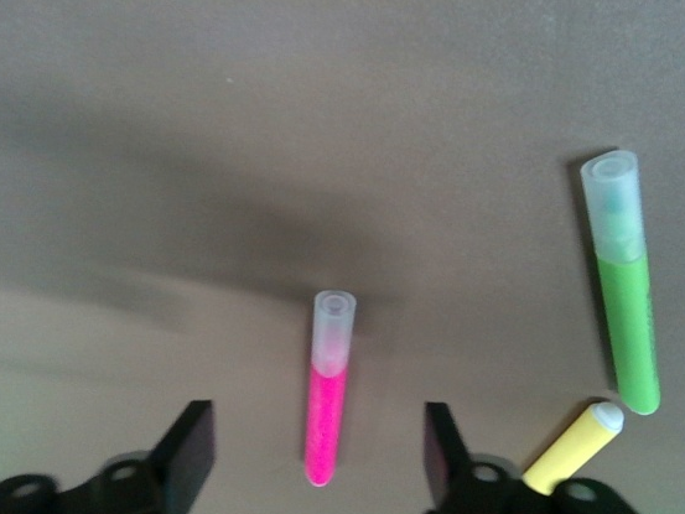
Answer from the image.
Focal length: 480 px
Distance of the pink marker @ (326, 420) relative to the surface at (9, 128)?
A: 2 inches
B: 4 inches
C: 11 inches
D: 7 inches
D
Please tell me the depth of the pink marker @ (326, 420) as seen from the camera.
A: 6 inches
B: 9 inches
B
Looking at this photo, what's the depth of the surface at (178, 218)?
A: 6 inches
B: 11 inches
A
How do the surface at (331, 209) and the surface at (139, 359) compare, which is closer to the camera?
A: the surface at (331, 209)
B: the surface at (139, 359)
A
